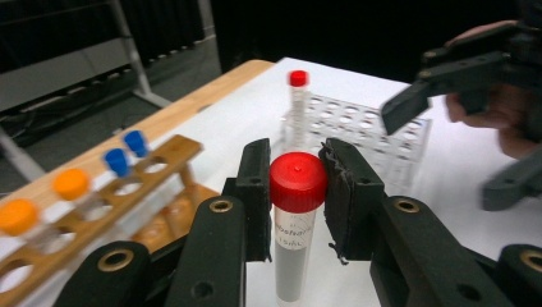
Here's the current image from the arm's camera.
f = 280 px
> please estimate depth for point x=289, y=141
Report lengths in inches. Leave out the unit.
13.7
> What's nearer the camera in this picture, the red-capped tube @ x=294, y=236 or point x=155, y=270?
point x=155, y=270
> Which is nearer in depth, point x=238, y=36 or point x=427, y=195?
point x=427, y=195
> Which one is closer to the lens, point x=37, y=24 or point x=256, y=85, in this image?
point x=256, y=85
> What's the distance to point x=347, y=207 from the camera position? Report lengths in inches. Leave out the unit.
3.0
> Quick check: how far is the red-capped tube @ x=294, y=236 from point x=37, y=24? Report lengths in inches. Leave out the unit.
81.3
